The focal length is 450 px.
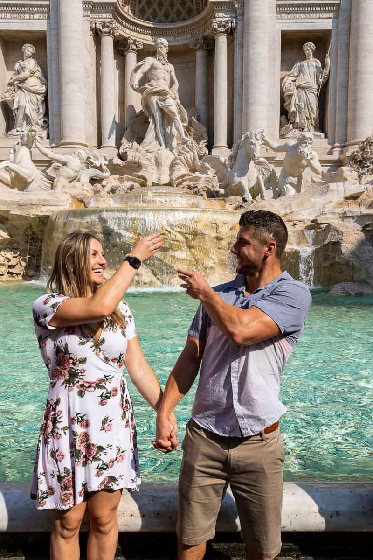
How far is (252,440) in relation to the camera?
1421 mm

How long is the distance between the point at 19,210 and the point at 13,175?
1677mm

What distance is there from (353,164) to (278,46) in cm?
562

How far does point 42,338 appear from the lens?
4.96ft

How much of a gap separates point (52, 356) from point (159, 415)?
42cm

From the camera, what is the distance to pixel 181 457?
2525mm

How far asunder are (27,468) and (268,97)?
15.5 metres

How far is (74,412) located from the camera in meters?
1.43

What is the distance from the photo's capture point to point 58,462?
1412 millimetres

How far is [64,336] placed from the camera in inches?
58.1

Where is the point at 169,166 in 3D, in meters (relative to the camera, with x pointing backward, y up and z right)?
(-14.46, 3.66, -0.53)

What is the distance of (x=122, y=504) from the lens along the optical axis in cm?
165

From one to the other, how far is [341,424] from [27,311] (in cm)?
468

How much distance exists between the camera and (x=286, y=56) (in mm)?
16406

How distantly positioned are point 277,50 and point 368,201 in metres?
8.72

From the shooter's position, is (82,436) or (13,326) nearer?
(82,436)

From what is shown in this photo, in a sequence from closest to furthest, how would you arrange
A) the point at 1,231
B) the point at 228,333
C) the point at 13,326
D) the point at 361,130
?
1. the point at 228,333
2. the point at 13,326
3. the point at 1,231
4. the point at 361,130

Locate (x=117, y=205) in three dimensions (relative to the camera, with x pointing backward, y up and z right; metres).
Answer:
(-11.28, 1.88, -1.73)

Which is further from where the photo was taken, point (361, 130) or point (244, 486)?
point (361, 130)

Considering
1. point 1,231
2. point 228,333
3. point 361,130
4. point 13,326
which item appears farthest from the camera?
point 361,130

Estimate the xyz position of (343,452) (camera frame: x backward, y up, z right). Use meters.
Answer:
(-2.51, -0.96, 0.88)

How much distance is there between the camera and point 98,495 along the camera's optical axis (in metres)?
1.44
